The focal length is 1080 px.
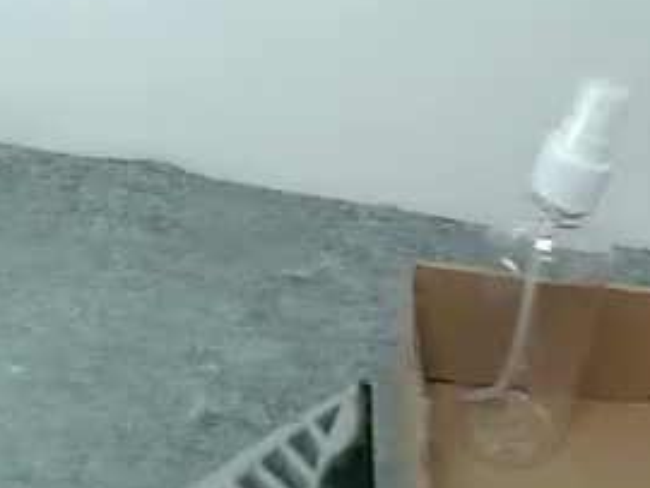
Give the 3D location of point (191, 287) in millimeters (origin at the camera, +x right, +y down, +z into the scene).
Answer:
(-58, 19, 498)

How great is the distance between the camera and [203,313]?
485mm

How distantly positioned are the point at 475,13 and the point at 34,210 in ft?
0.751

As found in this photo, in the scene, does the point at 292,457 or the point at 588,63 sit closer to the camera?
the point at 292,457

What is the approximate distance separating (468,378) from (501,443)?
0.099 ft

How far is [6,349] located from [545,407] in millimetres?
215

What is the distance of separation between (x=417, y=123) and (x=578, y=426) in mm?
199

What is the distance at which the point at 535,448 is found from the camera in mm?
432

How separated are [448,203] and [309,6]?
0.443 feet

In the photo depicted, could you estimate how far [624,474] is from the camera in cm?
43.1

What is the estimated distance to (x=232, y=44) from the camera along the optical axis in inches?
22.07

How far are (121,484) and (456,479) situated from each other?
0.404 ft

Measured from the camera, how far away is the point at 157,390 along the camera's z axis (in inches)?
17.49

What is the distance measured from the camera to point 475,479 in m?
0.421

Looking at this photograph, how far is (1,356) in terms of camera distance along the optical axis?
0.450m

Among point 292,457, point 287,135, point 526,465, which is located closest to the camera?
point 292,457

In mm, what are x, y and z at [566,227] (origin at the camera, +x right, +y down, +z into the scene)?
(89, -6, 393)

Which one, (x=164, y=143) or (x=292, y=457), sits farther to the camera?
(x=164, y=143)

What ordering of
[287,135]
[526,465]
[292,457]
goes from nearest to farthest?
[292,457] → [526,465] → [287,135]

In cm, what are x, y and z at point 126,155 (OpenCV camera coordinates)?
(-10.5, -4.8, 60.7)

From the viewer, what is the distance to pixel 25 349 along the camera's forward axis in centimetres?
45.5

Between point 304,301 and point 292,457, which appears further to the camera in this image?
point 304,301

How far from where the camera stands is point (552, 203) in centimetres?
38.0
